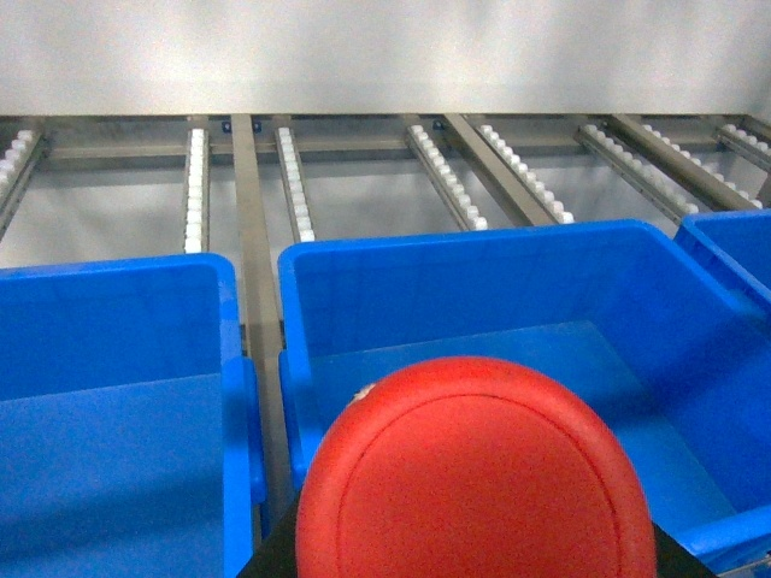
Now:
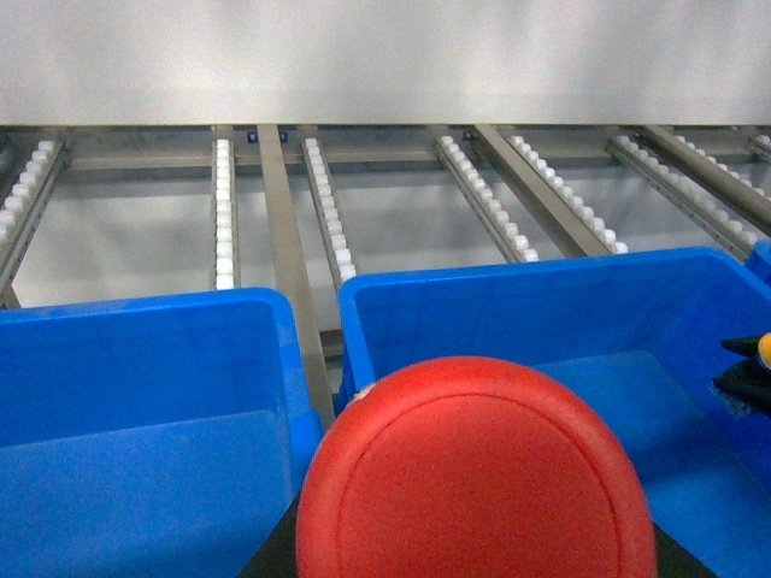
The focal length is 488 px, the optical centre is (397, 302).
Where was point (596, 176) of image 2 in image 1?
[566, 165]
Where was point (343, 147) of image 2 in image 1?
[316, 136]
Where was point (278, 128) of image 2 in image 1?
[252, 118]
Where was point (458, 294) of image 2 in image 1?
[395, 261]
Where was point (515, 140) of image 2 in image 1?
[483, 129]
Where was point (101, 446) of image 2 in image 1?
[67, 404]
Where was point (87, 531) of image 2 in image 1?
[50, 478]
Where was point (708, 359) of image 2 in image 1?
[641, 326]
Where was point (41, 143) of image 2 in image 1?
[20, 133]
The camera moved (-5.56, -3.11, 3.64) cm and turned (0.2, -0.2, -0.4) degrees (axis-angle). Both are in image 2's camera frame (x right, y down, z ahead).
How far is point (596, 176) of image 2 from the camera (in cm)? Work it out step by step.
Same point in image 1: (566, 165)
Lens distortion: small
With the camera's turn undone = (566, 165) rotated by (-0.2, 0.2, 0.4) degrees = (569, 168)
Shift in x = 569 - 596 = -27 px
Pixels from centre = 569 - 397 = 172 px
Depth = (focal length × move right - pixels from centre × move ahead) / shift = (488 × (-5.56) - 172 × 3.64) / (-27) = (-2713.28 - 626.08) / (-27) = -3339.36 / (-27) = 123.7 cm
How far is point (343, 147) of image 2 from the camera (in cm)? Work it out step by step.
Same point in image 1: (316, 136)
Lens distortion: small
With the camera's turn undone = (316, 136) rotated by (-0.2, 0.2, 0.4) degrees = (319, 137)
Shift in x = 319 - 343 = -24 px
Pixels from centre = 319 - 397 = -78 px
Depth = (focal length × move right - pixels from centre × move ahead) / shift = (488 × (-5.56) - (-78) × 3.64) / (-24) = (-2713.28 - (-283.92)) / (-24) = -2429.36 / (-24) = 101.2 cm
